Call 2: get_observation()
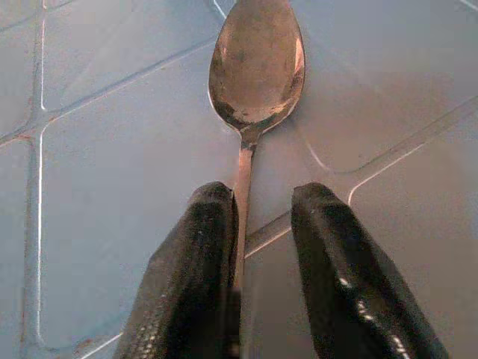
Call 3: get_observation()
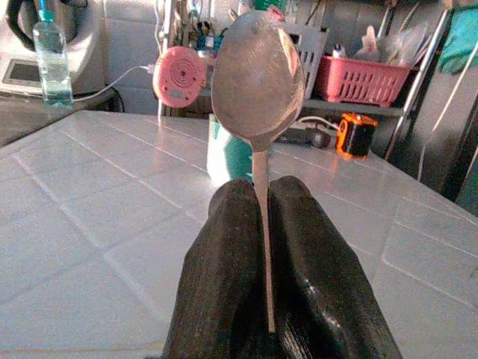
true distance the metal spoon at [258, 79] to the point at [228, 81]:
1.2 centimeters
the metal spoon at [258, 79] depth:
12.6 centimeters
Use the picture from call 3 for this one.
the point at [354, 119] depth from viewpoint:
67.1 centimeters
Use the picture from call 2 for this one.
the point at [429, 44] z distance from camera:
12.9 centimeters
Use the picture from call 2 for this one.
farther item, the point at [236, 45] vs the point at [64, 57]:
the point at [64, 57]
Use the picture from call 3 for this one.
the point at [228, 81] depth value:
12.8 centimeters
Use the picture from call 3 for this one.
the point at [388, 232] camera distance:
38.4 centimeters
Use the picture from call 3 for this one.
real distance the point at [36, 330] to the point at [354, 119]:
65.3 centimeters
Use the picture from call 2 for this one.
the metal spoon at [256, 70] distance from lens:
12.9 centimeters
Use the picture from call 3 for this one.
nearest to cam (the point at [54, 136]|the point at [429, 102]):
the point at [54, 136]
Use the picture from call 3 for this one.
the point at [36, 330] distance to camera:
20.3 centimeters
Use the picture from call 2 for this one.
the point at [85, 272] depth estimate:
10.4 centimeters
